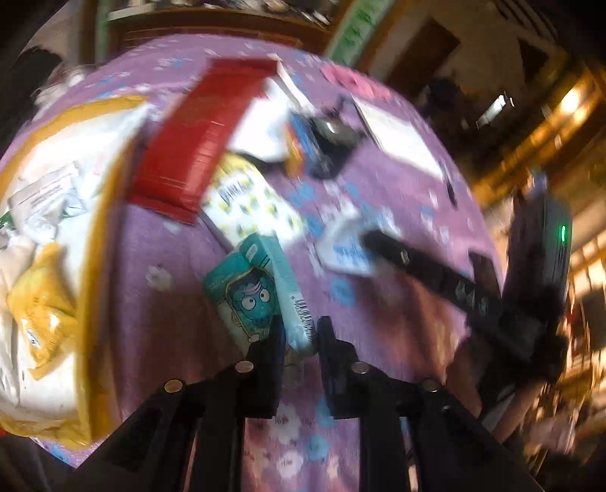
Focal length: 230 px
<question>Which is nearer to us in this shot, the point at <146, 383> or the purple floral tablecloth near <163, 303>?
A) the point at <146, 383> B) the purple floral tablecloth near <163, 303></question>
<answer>A)</answer>
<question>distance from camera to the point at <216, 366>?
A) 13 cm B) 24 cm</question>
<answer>A)</answer>
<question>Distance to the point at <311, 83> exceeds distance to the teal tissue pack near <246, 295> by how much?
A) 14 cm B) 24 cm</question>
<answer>B)</answer>
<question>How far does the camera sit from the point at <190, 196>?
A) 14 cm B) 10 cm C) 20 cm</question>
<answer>A)</answer>
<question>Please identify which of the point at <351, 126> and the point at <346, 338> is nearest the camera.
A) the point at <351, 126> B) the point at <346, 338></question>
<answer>B)</answer>
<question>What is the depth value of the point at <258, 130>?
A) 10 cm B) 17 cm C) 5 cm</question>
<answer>B)</answer>
